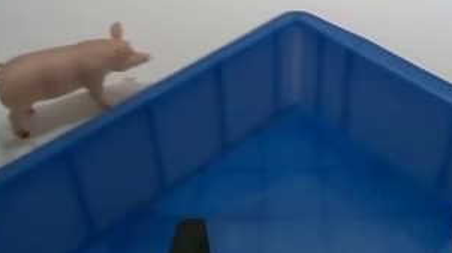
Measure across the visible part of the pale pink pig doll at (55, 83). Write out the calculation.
Actual size ≈ 9.0 cm
Edge pixels: (1, 104), (140, 51)
Size in pixels = √((140 - 1)² + (104 - 51)²) = 149 px
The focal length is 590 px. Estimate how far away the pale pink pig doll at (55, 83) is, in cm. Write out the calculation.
Distance from the camera = focal length × actual size / size in pixels = 590 × 9.0 / 149 = 35.6 cm
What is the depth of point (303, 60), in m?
0.379
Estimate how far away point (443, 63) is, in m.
0.458
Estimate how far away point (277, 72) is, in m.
0.375
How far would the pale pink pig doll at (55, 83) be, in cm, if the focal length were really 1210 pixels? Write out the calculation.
Distance from the camera = focal length × actual size / size in pixels = 1210 × 9.0 / 149 = 73.1 cm
